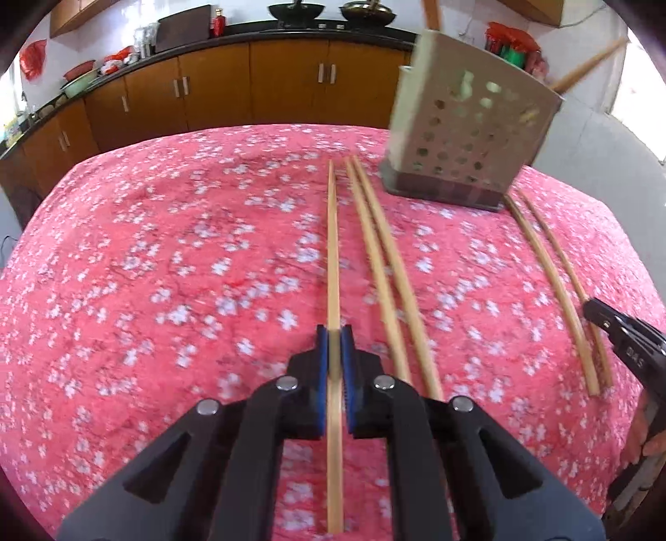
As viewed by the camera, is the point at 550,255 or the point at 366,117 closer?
the point at 550,255

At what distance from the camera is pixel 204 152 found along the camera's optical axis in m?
0.23

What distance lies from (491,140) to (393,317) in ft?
0.54

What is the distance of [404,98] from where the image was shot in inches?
6.28

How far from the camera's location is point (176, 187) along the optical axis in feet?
0.63

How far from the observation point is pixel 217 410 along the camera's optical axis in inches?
2.34

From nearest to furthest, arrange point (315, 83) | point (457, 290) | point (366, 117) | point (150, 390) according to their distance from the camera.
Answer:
1. point (150, 390)
2. point (457, 290)
3. point (315, 83)
4. point (366, 117)

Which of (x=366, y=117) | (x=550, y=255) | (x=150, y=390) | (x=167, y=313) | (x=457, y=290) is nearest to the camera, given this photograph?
(x=150, y=390)

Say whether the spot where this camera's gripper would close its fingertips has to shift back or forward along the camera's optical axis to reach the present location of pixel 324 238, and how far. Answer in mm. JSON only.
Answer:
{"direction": "forward", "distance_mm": 38}

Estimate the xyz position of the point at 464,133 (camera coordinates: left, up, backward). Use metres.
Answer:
(-0.103, 0.106, -0.157)

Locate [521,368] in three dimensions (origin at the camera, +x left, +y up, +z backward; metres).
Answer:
(-0.121, -0.061, -0.121)

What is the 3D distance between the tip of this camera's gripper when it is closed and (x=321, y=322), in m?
0.01

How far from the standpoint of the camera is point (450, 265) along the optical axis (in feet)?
0.54

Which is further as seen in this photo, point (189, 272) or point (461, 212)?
point (461, 212)

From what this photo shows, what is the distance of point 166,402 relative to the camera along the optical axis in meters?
0.10

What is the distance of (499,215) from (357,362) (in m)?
0.22

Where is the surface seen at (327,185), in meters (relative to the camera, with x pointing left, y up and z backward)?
(0.003, 0.071, -0.203)

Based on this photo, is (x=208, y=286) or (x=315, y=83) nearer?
(x=208, y=286)

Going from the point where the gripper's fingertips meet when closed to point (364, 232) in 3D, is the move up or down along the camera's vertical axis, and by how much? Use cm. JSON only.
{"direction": "up", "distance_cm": 6.1}

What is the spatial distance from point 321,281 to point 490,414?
0.13 metres

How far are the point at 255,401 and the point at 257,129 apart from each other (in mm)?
303

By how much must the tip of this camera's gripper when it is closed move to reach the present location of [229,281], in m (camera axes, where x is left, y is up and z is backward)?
(0.059, 0.029, -0.011)

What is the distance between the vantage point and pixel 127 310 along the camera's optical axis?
121 millimetres

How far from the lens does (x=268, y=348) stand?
122 millimetres

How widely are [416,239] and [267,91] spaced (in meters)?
1.28

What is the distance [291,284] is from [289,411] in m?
0.09

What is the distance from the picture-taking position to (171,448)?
0.144 feet
